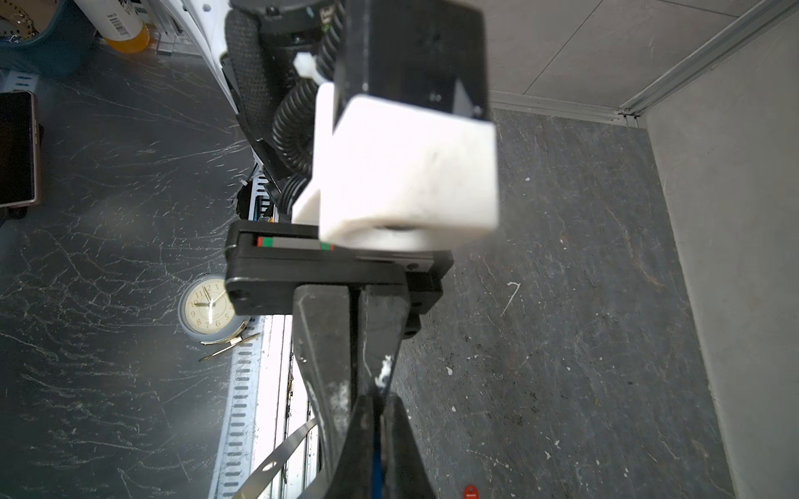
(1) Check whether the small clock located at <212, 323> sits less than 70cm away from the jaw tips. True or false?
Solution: true
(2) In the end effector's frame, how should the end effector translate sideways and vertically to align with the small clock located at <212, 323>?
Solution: left: 21.4cm; down: 15.4cm
